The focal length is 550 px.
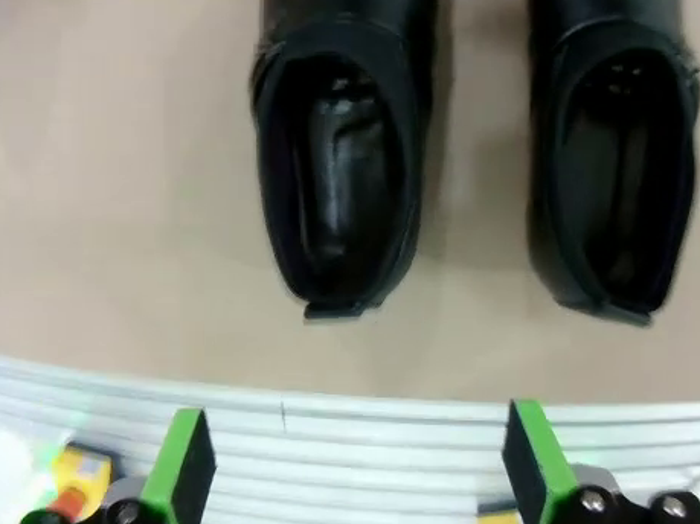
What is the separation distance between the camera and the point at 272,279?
0.338 m

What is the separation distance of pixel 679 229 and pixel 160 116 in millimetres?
286

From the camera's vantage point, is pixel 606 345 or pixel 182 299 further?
pixel 182 299

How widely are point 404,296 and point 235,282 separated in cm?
10.5

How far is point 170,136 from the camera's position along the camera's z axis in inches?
12.53

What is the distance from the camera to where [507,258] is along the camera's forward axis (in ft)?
1.014

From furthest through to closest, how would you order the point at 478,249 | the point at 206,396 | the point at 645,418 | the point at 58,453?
the point at 58,453
the point at 206,396
the point at 645,418
the point at 478,249

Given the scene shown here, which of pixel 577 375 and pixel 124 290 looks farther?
pixel 124 290

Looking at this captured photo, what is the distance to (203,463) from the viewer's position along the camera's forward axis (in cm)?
13.4

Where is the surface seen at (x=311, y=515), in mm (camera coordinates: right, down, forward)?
(-43, 285, 581)

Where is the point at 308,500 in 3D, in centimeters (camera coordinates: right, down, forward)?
(-4.5, 26.2, 57.3)

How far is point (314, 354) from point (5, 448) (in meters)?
0.529

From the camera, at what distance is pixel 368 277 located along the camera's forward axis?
0.753 ft

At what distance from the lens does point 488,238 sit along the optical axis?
307 mm

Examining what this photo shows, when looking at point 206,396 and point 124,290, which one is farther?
point 206,396

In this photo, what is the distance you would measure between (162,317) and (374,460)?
0.283 meters

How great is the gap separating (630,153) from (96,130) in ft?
1.008

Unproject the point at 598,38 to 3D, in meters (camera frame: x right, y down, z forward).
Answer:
(0.091, -0.082, 0.179)

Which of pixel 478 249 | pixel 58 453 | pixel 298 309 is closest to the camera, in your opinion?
pixel 478 249

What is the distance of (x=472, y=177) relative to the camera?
0.298m

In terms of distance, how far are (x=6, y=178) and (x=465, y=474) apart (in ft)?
1.607

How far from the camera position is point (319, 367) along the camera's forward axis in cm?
35.4

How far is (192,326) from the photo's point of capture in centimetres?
36.0
